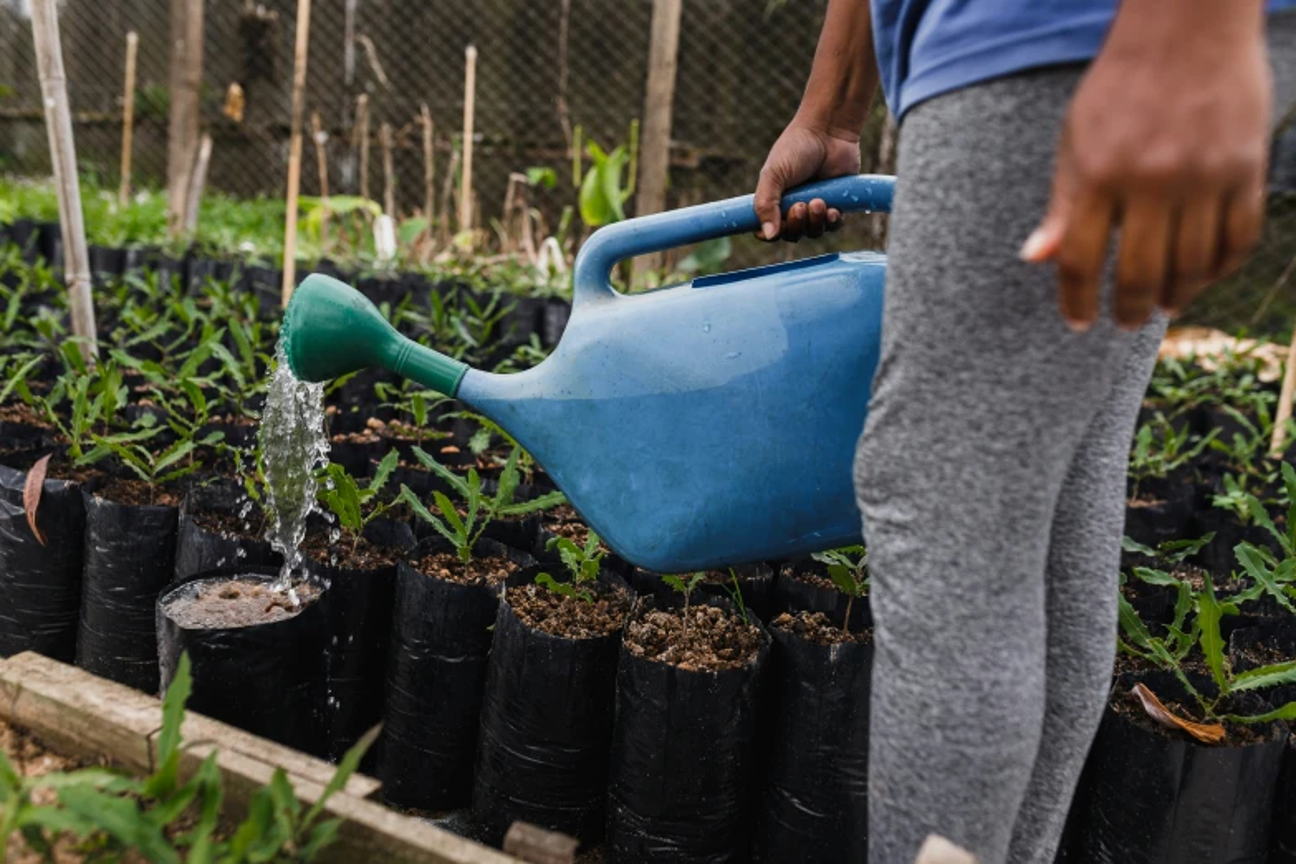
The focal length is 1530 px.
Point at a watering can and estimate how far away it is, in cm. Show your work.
Location: (671, 389)
Opposite edges: (288, 360), (864, 399)
Size in pixels = √((864 - 288)² + (399 - 360)²) = 577 px
Actual size ≈ 40.8 cm
Distance = focal length · actual size / size in pixels = 1530 · 40.8 / 577 = 108.2 cm
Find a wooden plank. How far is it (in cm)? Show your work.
Location: (265, 753)
Opposite edges: (159, 729), (379, 788)
Size in pixels = √((379 - 159)² + (788 - 729)²) = 228 px
Actual size ≈ 16.0 cm
Distance = focal length · actual size / size in pixels = 1530 · 16.0 / 228 = 107.4 cm
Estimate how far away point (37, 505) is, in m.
1.498
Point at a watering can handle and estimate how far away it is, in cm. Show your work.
Location: (709, 227)
Opposite edges: (576, 264), (894, 177)
Size in pixels = √((894 - 576)² + (264 - 177)²) = 330 px
Actual size ≈ 24.6 cm
Distance = focal length · actual size / size in pixels = 1530 · 24.6 / 330 = 114.1 cm
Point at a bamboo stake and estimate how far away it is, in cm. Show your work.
Location: (467, 138)
Opposite edges: (464, 230), (470, 45)
Size in pixels = √((470 - 464)² + (230 - 45)²) = 185 px
Actual size ≈ 42.6 cm
Distance = focal length · actual size / size in pixels = 1530 · 42.6 / 185 = 352.3 cm
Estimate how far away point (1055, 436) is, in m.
0.869
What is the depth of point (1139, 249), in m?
0.784
